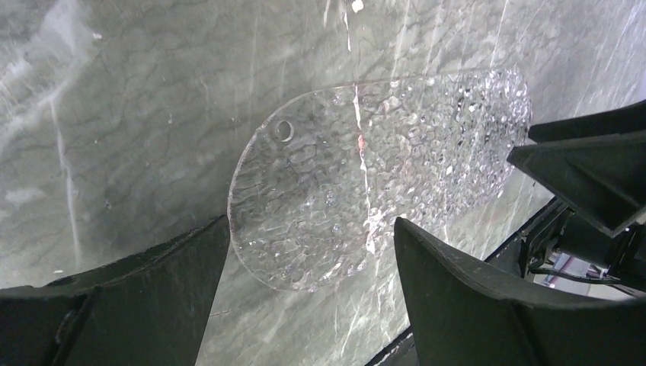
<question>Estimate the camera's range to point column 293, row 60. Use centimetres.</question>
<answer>15.0 cm.</answer>
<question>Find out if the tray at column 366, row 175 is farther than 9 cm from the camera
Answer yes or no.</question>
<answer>Yes.</answer>
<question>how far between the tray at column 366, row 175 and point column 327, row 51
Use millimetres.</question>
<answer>76 mm.</answer>
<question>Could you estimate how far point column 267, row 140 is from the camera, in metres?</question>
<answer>0.154 m.</answer>
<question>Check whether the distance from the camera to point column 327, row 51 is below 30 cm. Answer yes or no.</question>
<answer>Yes.</answer>
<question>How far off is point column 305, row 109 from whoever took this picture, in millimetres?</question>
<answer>162 mm.</answer>
